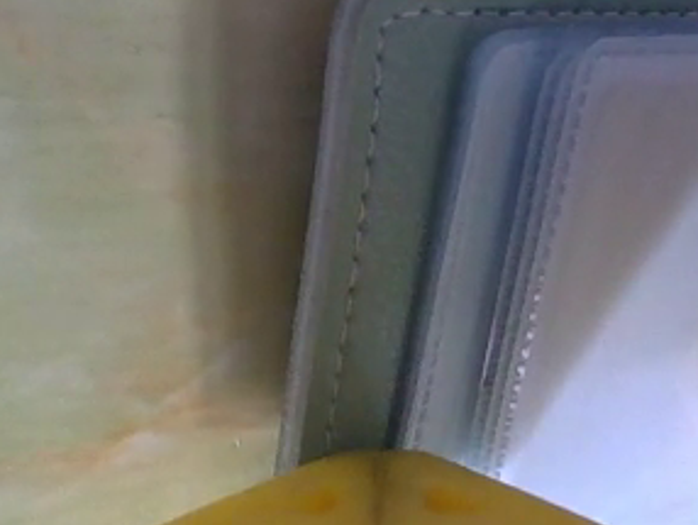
Q1. Give the 3D distance separating the spot at <357, 494> and the spot at <482, 455>. Use a full sentence.
A1. The distance separating the spot at <357, 494> and the spot at <482, 455> is roughly 2.2 cm.

Q2. Is the spot at <50, 108> more in the foreground than the spot at <162, 516>? (Y/N)
A2. Y

Q3. distance the spot at <50, 177> and the spot at <233, 250>
Use a full sentence.
A3. From the spot at <50, 177> to the spot at <233, 250> it is 1.8 cm.

Q4. Quick check: how far is the spot at <6, 499> from the spot at <50, 108>? Use a full sentence.
A4. The distance of the spot at <6, 499> from the spot at <50, 108> is about 3.4 cm.

Q5. Checking: how far is the spot at <50, 177> from my camera right now? Use a full sentence.
A5. The camera is separated from the spot at <50, 177> by 7.3 cm.

